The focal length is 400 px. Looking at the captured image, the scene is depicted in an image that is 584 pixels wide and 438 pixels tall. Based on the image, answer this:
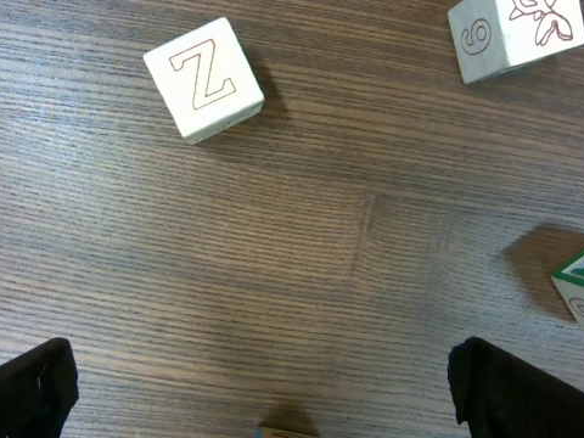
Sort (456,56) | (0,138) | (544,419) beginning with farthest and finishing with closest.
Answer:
(456,56) → (0,138) → (544,419)

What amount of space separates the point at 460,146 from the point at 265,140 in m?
0.08

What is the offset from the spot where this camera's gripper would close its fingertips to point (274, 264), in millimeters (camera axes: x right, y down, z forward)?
(-1, -15, 74)

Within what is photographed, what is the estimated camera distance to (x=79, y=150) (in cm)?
15.4

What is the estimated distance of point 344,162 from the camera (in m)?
0.17

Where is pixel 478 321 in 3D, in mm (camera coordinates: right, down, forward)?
(85, 47, 185)

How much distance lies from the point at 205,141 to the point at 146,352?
0.09 meters

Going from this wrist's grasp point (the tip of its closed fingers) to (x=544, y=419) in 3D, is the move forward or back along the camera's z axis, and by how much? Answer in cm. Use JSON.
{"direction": "back", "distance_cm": 2.5}

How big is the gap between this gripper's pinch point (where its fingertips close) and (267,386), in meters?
0.09

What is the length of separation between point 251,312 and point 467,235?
0.10m

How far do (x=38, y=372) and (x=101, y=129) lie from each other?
105 mm

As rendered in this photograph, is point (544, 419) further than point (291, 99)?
No

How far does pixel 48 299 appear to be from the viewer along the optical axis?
15.7 cm

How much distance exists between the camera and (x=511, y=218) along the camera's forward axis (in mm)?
182

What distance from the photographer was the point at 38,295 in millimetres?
156

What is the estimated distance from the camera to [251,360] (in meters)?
0.17

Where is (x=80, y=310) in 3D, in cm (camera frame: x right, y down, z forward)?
(-8.8, 3.8, 15.9)

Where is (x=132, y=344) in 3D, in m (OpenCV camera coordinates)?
(-0.068, 0.054, 0.164)

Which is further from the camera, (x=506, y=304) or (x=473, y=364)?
(x=506, y=304)

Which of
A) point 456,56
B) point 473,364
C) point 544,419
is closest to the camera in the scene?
point 544,419

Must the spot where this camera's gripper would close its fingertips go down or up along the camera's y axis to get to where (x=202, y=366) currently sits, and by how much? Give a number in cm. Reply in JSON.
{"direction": "down", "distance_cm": 3.0}

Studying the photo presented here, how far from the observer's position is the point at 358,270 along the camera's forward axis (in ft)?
0.57

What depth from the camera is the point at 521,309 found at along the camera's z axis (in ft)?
0.61

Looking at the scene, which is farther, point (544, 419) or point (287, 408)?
point (287, 408)

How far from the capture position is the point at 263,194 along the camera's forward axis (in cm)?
16.6

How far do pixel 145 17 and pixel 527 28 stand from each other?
142 mm

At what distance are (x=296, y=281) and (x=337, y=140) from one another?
0.06 metres
